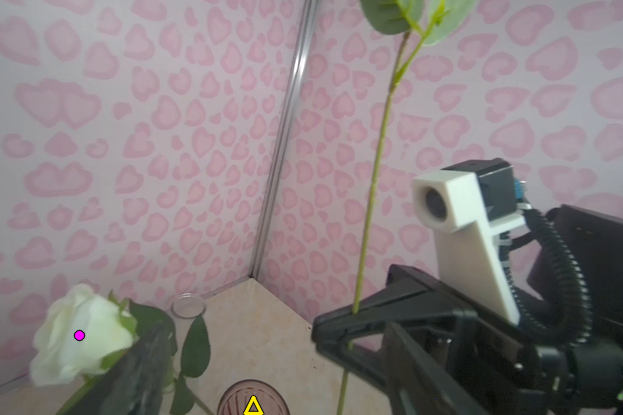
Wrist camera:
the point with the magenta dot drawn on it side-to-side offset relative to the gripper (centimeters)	12 to the left
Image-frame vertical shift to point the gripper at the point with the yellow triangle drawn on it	down
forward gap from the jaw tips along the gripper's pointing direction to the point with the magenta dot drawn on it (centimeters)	5
